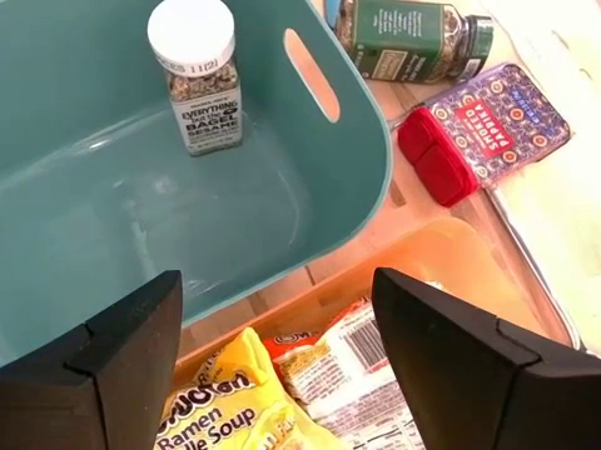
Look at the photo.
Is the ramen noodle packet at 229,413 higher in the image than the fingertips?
no
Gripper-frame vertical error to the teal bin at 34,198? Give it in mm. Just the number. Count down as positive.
32
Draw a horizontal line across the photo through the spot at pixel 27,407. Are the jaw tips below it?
no
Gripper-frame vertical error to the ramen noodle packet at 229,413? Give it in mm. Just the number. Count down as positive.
118
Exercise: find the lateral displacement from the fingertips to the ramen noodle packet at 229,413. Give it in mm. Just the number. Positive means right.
-21
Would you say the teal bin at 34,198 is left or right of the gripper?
left
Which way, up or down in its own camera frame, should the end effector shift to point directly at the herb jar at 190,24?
up
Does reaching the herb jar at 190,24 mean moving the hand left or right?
left
